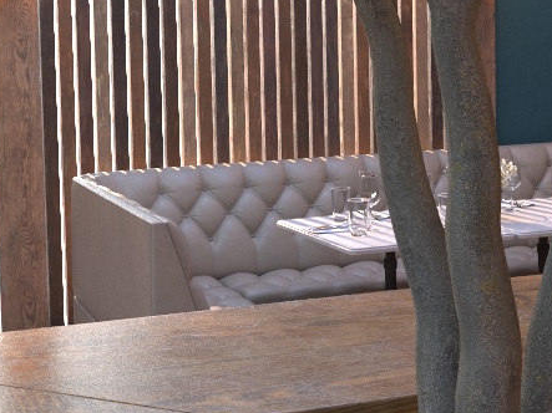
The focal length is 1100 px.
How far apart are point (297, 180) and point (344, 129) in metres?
0.51

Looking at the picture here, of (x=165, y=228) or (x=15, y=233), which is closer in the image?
(x=165, y=228)

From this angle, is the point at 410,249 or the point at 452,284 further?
the point at 410,249

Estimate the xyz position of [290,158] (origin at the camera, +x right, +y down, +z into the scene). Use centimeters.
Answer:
(8, -27, 627)

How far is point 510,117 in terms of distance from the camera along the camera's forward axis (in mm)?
6832

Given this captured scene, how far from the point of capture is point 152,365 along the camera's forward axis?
1916 millimetres

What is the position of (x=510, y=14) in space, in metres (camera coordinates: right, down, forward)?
(1.42, -1.17, 6.73)

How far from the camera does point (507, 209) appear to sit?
5453 mm

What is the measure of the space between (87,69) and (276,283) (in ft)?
4.90

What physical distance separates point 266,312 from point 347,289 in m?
3.39

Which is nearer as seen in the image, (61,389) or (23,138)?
(61,389)

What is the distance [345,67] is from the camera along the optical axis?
632 centimetres

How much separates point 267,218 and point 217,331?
3850 mm

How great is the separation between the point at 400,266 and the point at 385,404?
4223mm

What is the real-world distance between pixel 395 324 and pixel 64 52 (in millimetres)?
3906

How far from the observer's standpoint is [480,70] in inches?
51.2

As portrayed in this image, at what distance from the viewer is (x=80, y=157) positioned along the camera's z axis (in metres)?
5.82

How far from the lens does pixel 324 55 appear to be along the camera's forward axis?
248 inches

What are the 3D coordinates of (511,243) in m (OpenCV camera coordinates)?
(1.34, 0.20, 6.49)

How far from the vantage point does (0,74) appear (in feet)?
18.3

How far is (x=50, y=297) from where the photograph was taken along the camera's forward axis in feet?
19.2

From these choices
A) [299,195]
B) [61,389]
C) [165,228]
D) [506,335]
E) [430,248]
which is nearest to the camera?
[506,335]

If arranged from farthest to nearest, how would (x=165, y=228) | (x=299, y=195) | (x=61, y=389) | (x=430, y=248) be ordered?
(x=299, y=195), (x=165, y=228), (x=61, y=389), (x=430, y=248)
